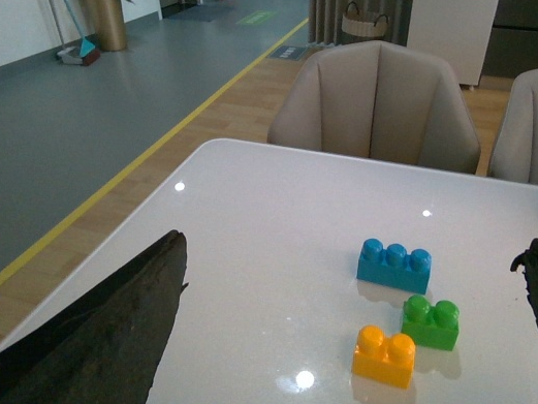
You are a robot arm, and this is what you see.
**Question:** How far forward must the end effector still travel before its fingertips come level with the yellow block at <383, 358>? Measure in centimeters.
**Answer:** About 19.1 centimeters

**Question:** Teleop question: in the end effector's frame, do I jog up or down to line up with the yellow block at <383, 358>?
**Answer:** Down

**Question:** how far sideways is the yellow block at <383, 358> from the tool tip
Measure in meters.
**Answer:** Right by 0.064 meters

